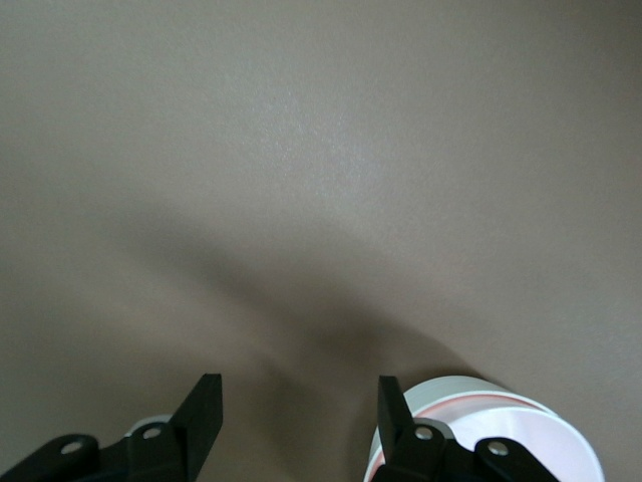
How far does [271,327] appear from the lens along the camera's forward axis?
23.7 cm

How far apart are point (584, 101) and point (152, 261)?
0.270 m

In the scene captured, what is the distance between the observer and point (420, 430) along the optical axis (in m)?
0.112

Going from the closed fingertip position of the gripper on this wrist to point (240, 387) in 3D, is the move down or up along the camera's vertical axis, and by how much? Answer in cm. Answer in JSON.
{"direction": "down", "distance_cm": 2.6}

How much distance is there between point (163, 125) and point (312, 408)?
0.192m

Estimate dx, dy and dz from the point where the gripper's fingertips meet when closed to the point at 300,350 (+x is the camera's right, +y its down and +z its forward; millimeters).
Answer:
(-4, 3, 75)

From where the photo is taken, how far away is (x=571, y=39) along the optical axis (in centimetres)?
22.0

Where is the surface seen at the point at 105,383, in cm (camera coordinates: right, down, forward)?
(-13.6, 8.6, 24.0)

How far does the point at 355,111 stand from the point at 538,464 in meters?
0.185

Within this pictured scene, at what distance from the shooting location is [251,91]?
0.220 metres

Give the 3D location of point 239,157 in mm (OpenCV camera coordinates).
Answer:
(-49, -51, 225)

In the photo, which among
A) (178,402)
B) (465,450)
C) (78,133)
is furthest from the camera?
(178,402)

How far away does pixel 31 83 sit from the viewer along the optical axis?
217 mm

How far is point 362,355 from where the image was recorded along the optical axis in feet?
0.788

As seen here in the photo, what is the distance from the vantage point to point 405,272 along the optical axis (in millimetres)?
235

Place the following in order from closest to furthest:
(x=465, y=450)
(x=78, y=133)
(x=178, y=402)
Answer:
1. (x=465, y=450)
2. (x=78, y=133)
3. (x=178, y=402)

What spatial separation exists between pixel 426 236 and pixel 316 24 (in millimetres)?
136

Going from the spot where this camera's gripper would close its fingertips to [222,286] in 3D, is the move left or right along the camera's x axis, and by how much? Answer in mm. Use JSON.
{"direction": "left", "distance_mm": 51}

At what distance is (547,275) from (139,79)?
26.6cm

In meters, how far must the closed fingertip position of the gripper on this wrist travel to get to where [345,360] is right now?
0.080

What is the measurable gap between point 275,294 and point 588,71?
22.4 centimetres

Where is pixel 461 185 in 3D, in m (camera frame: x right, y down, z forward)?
(0.081, -0.035, 0.229)

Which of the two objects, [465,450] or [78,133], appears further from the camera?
[78,133]

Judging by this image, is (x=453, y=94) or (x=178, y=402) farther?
(x=178, y=402)

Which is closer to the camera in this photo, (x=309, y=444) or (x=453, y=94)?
(x=453, y=94)

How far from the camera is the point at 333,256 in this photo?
0.233 metres

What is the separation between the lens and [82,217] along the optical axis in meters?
0.227
